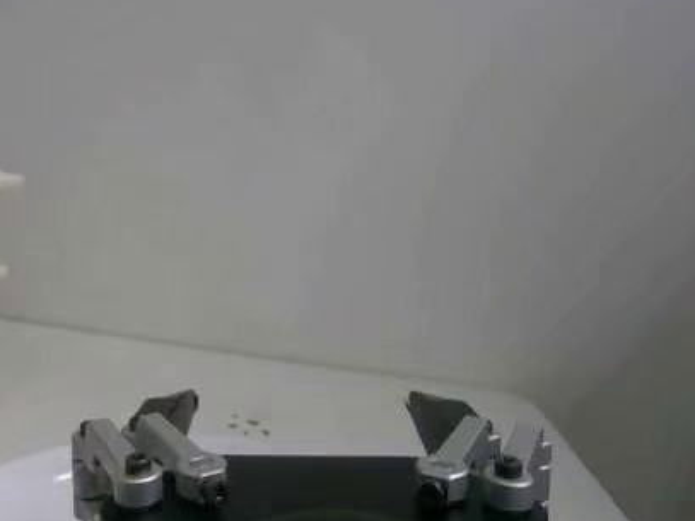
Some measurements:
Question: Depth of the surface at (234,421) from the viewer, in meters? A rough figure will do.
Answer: 0.46

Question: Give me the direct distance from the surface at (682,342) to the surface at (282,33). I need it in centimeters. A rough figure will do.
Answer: 53

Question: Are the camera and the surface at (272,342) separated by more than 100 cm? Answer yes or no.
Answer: no

